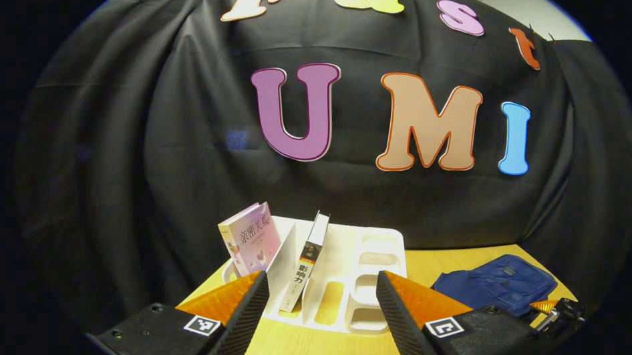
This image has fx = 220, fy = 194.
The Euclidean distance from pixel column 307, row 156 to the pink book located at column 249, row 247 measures 13.2 in.
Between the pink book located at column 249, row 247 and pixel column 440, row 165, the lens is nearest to the pink book located at column 249, row 247.
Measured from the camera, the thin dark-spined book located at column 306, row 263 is 13.3 in away.
